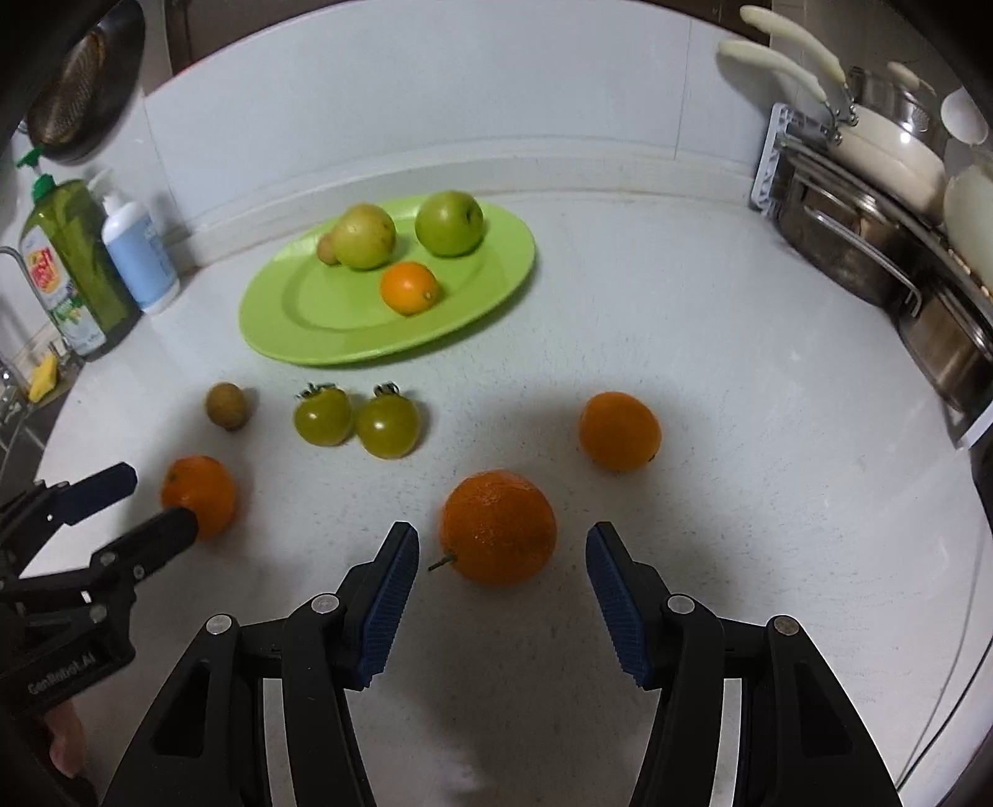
the small orange at pixel 408,287 - width (m):
0.031
distance from camera to the green apple at pixel 450,225 (m):
0.234
front-most of the green plate, the small orange at pixel 408,287:
small orange
